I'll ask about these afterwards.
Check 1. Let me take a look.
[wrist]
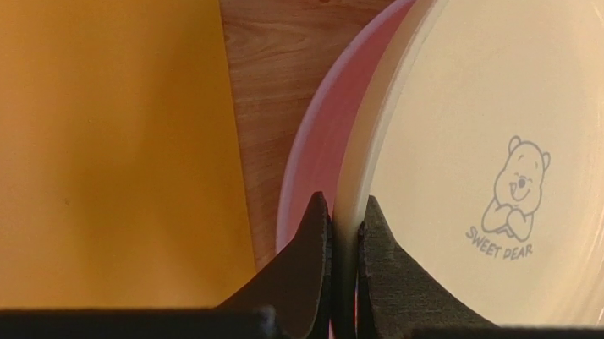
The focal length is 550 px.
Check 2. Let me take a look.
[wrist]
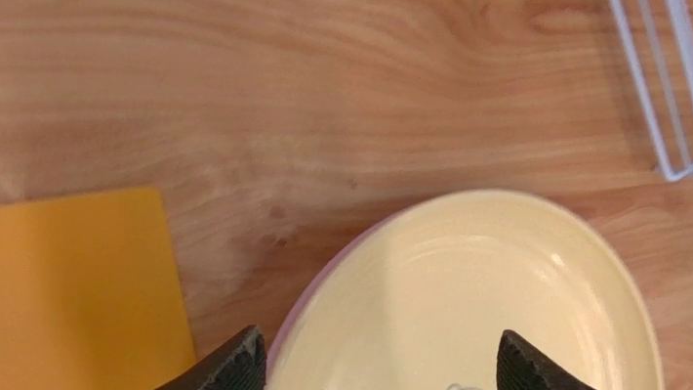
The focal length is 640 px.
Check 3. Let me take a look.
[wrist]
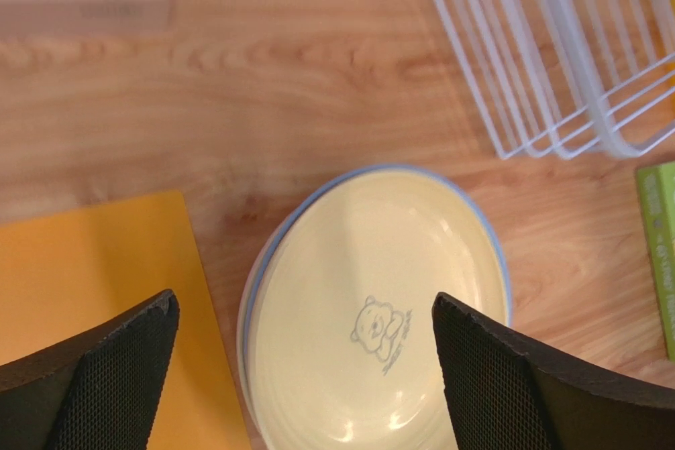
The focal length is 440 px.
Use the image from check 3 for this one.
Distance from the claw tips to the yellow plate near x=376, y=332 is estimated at 17 centimeters.
